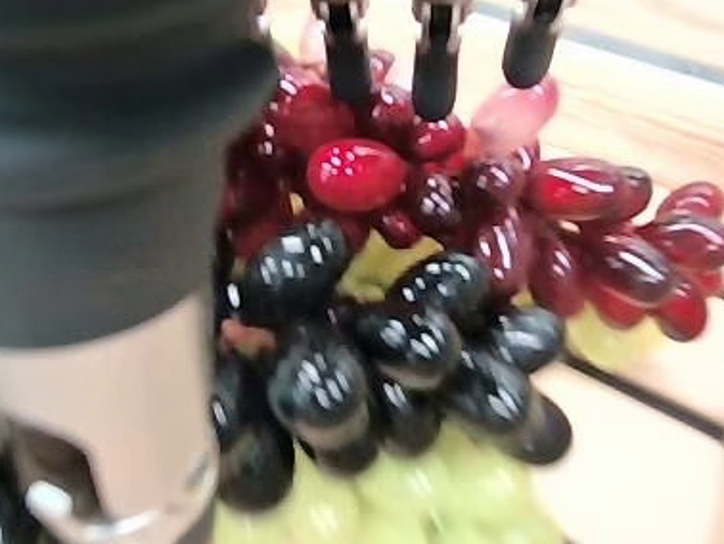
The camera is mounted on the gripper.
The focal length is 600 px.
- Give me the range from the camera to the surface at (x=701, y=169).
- around 29.7 cm
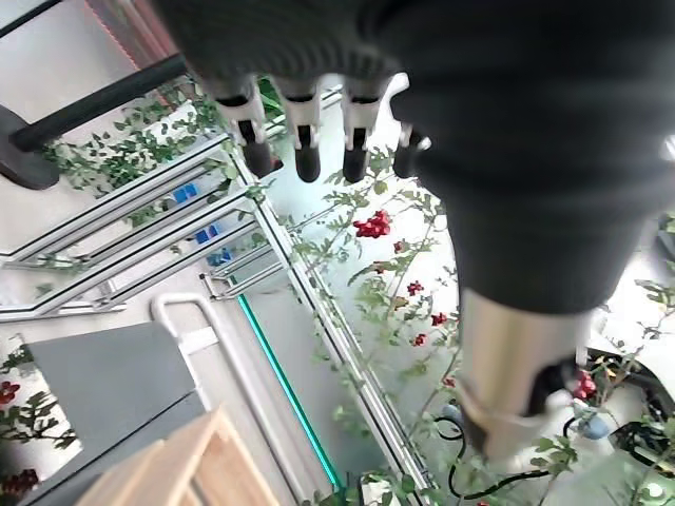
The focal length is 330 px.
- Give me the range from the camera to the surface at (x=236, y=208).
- around 78.7 cm
